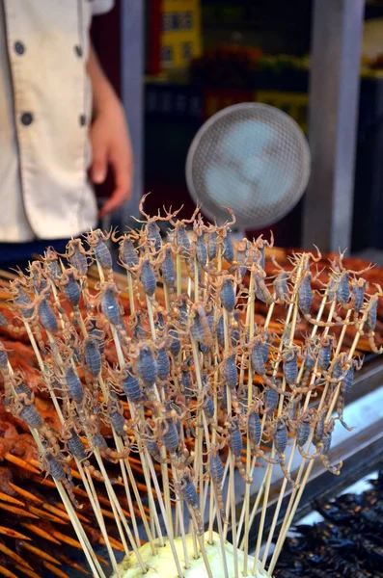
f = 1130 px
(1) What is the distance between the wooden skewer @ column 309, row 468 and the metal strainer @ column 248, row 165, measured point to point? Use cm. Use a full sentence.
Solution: distance from the wooden skewer @ column 309, row 468 to the metal strainer @ column 248, row 165 is roughly 78.0 centimeters
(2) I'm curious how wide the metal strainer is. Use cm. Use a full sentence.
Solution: The span of the metal strainer from edge to edge is 16.7 centimeters.
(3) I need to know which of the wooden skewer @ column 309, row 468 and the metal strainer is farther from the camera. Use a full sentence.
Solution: As for the wooden skewer @ column 309, row 468 and the metal strainer, the farther away is the metal strainer.
